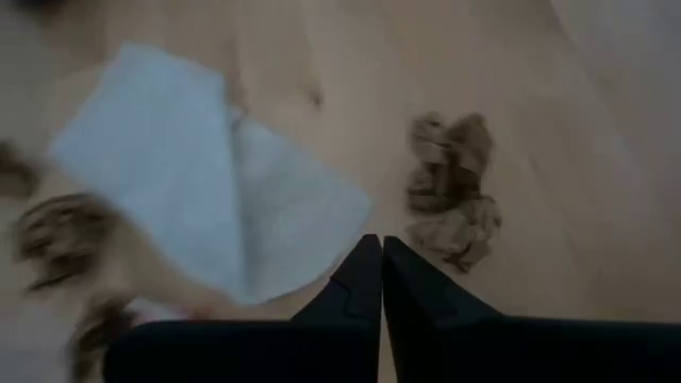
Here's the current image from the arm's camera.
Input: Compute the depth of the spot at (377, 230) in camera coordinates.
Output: 16.3 cm
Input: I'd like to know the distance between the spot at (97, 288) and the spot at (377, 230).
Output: 14.5 cm
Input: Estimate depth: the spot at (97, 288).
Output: 17.4 cm
